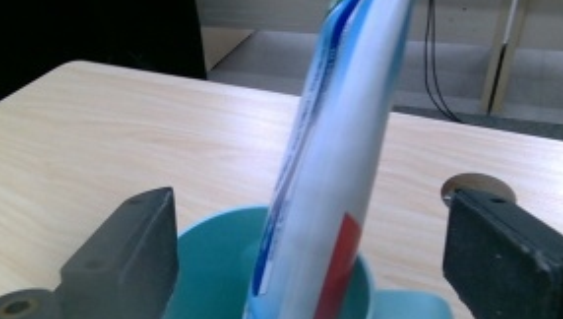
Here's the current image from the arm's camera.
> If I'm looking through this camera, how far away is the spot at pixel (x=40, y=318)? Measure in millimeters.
Approx. 59mm.
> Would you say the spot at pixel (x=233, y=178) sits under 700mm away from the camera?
Yep.
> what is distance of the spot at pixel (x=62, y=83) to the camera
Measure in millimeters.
Approx. 556mm.
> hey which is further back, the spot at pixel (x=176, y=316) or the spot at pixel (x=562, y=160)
The spot at pixel (x=562, y=160).
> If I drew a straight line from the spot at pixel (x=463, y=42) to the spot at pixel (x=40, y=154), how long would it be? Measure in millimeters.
Approx. 1365mm.
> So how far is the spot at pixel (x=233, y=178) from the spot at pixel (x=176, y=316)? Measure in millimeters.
Approx. 190mm.
